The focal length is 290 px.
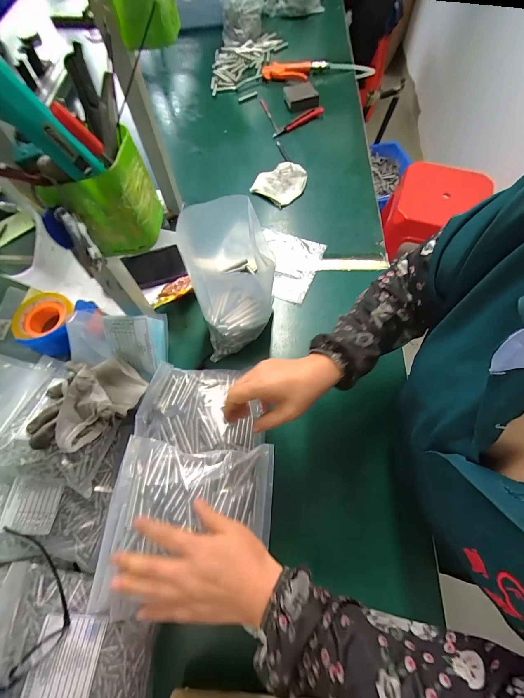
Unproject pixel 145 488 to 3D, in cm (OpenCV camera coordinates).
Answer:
(-14.2, 17.1, 35.4)

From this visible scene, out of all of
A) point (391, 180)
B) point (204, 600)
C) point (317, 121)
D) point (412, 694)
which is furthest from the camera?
point (391, 180)

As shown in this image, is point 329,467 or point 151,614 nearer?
point 151,614

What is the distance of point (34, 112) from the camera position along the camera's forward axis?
19.4 centimetres

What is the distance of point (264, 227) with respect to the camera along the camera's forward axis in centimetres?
61.9

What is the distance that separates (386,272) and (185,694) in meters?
0.540

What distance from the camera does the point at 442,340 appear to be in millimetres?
254

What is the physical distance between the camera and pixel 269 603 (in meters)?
0.246

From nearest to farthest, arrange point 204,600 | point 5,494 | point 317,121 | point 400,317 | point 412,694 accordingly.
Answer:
point 412,694 < point 204,600 < point 400,317 < point 5,494 < point 317,121

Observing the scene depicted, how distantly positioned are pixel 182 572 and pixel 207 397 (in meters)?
0.207

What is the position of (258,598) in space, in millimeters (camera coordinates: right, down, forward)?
(-3, 219, 254)

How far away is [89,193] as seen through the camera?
0.771 feet

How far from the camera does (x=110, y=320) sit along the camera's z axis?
0.445 meters

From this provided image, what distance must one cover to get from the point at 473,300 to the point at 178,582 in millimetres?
353

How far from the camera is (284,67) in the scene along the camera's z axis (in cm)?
83.3

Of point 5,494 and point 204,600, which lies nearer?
point 204,600

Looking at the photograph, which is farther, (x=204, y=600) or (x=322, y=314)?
(x=322, y=314)

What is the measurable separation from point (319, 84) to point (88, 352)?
1.026 m

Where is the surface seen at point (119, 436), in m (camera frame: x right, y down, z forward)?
(-0.226, 0.139, 0.458)

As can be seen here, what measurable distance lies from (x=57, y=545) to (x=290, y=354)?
44.1 cm

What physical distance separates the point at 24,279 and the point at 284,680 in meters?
0.675

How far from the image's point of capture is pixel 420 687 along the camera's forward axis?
19.7 cm

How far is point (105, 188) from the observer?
0.773 feet
